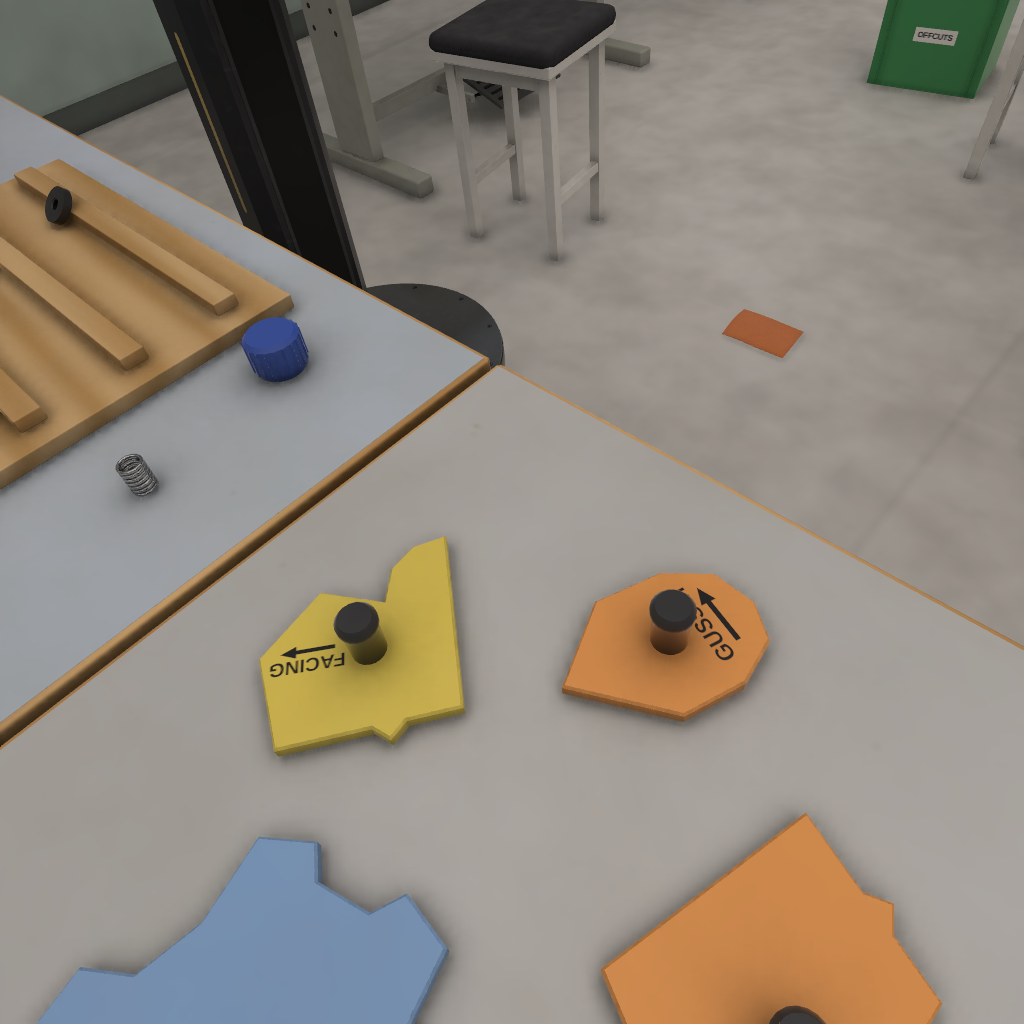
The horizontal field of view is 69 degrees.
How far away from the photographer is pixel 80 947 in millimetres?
215

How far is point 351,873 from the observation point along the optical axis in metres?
0.221

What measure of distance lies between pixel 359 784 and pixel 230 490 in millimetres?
151

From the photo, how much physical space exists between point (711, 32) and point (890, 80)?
2.312 ft

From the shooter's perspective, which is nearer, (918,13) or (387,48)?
(918,13)

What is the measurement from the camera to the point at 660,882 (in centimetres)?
21.2

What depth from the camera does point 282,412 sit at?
35.5 centimetres

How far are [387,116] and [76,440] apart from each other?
2410mm

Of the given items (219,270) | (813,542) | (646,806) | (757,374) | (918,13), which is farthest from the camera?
(918,13)

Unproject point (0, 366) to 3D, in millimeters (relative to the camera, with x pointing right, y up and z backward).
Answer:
(-266, 76, -385)

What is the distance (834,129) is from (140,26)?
7.517 ft

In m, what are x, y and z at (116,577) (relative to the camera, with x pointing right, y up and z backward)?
(-0.161, -0.027, -0.301)

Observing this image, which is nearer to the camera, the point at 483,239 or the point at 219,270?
the point at 219,270

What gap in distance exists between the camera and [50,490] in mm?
336

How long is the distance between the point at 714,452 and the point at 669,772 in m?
1.185

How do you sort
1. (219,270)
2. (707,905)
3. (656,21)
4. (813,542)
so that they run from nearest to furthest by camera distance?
(707,905) < (813,542) < (219,270) < (656,21)

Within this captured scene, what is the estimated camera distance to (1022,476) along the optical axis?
4.122ft

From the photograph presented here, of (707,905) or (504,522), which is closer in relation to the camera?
(707,905)

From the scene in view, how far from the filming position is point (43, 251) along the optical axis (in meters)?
0.457

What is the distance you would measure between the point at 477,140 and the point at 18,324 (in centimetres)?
209.9

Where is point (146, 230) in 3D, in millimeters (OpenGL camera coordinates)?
(-228, 175, -462)

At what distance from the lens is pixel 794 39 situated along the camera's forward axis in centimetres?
248.6

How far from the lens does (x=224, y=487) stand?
1.074 ft
